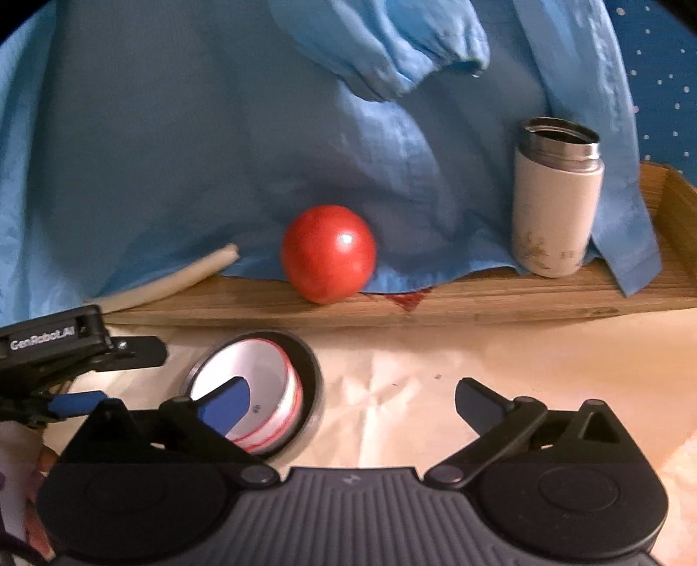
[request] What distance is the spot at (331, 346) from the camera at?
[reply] The spot at (331, 346) is at a depth of 29.1 centimetres.
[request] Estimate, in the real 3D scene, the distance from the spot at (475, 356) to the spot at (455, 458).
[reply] As the crow flies, the spot at (475, 356) to the spot at (455, 458) is 21.1 centimetres.
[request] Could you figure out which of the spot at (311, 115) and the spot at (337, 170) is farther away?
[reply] Given the spot at (311, 115) and the spot at (337, 170), the farther one from the lens is the spot at (337, 170).
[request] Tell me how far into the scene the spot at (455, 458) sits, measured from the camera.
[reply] The z-distance from the camera to the spot at (455, 458) is 6.0 centimetres.
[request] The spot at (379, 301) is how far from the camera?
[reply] The spot at (379, 301) lies at roughly 24.2 centimetres from the camera.
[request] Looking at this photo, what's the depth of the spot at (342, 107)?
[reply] Along the camera's viewing axis, the spot at (342, 107) is 17.4 centimetres out.
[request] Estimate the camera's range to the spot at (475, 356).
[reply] The camera is separated from the spot at (475, 356) by 25.4 centimetres.
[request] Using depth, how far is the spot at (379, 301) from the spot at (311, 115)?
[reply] Measured in 3D, the distance from the spot at (379, 301) to the spot at (311, 115) is 14.1 centimetres.
